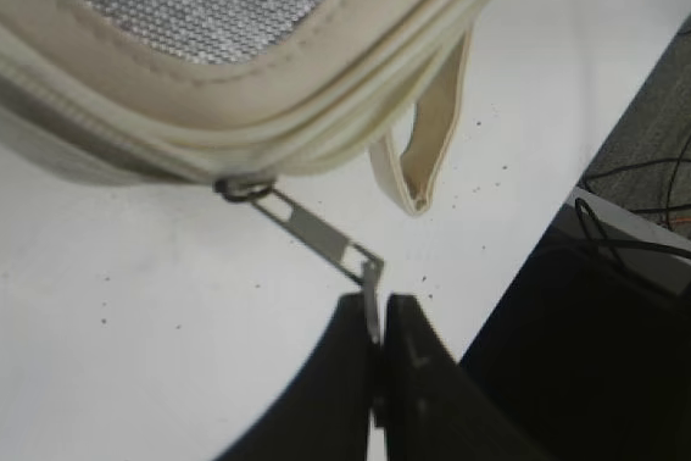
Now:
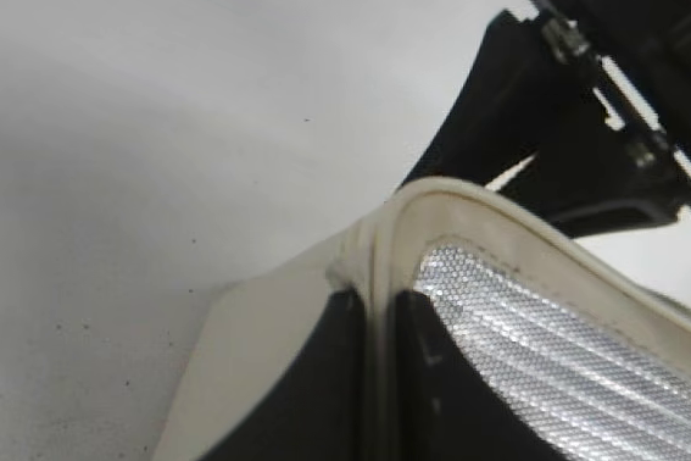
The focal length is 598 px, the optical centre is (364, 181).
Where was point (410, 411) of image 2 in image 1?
on the gripper
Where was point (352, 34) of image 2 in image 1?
out of view
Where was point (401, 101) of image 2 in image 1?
out of view
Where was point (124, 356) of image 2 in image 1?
out of view
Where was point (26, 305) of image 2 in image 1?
out of view
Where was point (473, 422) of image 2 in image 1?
on the gripper
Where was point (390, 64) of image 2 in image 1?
out of view
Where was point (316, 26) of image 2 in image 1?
out of view
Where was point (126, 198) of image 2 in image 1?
out of view
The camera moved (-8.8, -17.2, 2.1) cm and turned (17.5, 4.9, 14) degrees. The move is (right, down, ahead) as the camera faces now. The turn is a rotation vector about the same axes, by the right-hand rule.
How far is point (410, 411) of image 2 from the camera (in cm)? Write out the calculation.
Match in image 1: it moves with the camera, so can't triangulate
Depth by eye ≈ 8.5 cm
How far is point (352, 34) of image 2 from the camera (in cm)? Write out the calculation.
Match in image 1: out of view, so can't triangulate
Depth by eye ≈ 29.4 cm
